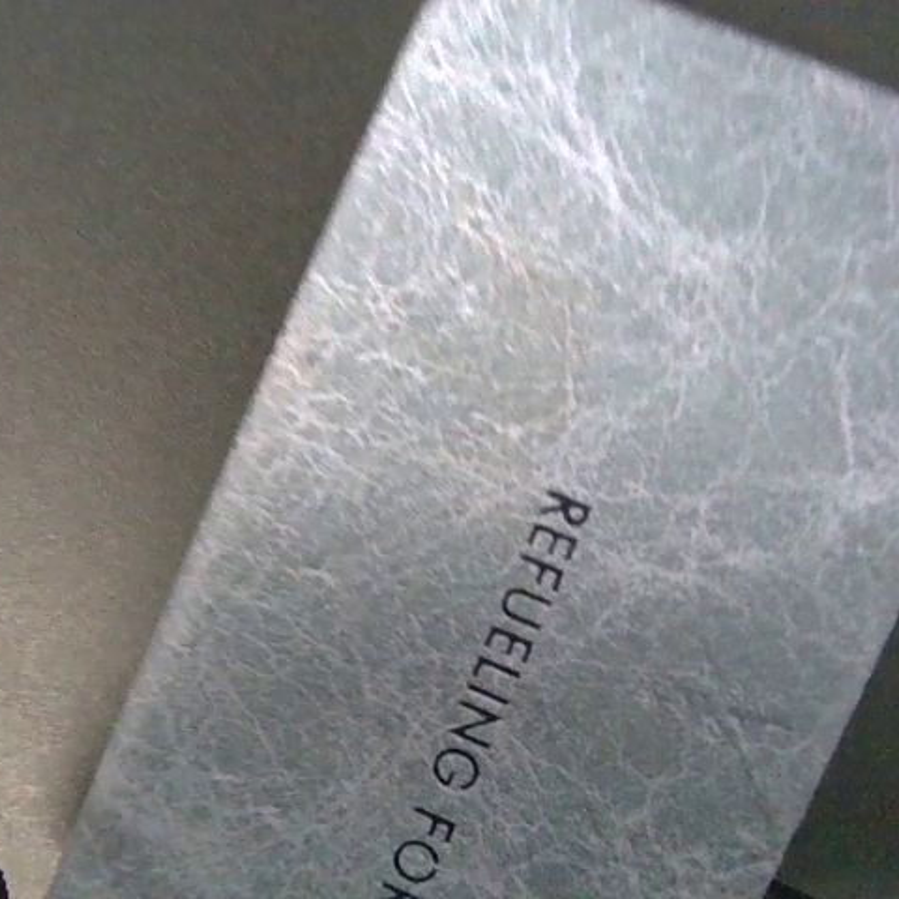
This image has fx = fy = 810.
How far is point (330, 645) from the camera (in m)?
0.080
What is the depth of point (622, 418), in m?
0.077
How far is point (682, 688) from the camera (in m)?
0.077
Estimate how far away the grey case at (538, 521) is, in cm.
7.7
